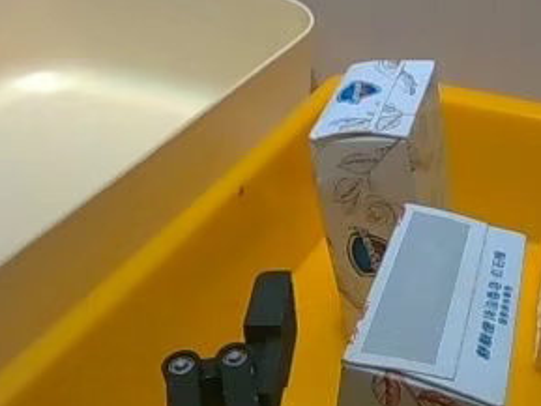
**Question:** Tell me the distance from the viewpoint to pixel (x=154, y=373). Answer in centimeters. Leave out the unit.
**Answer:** 26.0

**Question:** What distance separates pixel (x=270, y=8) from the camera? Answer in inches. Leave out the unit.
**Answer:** 16.8

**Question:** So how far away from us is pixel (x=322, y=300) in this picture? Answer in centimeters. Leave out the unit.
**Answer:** 32.4

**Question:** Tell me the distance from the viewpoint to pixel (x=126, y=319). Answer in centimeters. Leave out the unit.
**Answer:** 23.9

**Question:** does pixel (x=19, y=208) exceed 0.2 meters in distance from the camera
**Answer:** yes

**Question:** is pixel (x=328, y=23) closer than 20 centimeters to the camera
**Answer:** no

